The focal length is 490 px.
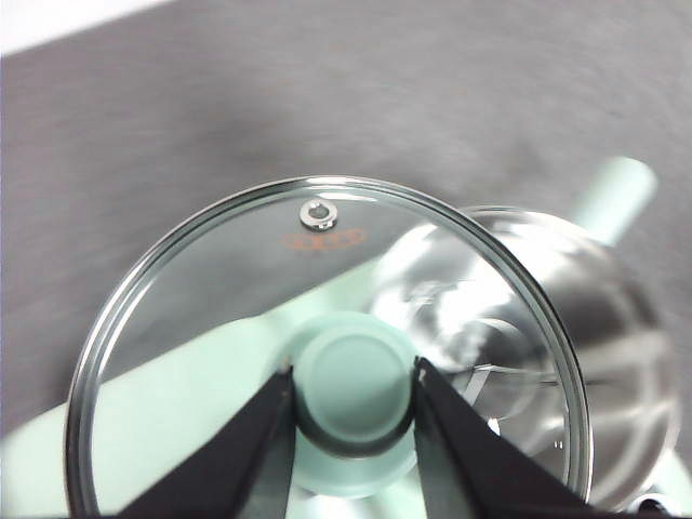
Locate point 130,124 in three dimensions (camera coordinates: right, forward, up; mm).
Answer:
(-187, 412, 113)

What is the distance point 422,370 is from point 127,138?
1.245 feet

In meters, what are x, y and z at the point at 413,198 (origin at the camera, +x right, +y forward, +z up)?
(0.021, 0.177, 0.022)

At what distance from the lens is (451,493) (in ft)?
0.286

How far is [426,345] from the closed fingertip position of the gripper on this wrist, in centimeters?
6.4

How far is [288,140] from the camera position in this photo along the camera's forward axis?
0.423 m

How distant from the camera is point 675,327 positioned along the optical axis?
407 mm

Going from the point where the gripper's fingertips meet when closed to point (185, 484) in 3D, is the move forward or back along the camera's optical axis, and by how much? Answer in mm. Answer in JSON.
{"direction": "back", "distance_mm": 50}

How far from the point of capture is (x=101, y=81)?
1.388ft

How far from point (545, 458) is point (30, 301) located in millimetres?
358

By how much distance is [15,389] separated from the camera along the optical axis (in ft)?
1.111

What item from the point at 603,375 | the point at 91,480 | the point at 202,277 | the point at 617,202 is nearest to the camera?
the point at 91,480

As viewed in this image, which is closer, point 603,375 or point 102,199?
point 603,375

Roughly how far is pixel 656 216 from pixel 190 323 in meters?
0.427

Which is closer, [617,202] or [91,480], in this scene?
[91,480]

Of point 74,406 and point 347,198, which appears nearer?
point 74,406

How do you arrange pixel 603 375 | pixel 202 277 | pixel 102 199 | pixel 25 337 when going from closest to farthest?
pixel 202 277 → pixel 603 375 → pixel 25 337 → pixel 102 199

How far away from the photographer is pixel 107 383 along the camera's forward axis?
0.153 meters

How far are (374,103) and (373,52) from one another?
0.056m

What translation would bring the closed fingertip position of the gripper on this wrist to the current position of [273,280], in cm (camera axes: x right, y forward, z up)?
(-3.1, 6.0, 2.2)

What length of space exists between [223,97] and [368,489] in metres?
0.384

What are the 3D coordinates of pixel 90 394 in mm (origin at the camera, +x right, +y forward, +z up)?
(-79, 148, -40)

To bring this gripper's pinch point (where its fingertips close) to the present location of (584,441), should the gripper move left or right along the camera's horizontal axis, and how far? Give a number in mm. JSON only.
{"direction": "right", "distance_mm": 71}

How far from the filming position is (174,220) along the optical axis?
15.32 inches

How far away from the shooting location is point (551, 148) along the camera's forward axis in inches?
17.71

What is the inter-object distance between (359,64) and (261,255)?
1.098 ft

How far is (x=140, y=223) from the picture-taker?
0.385m
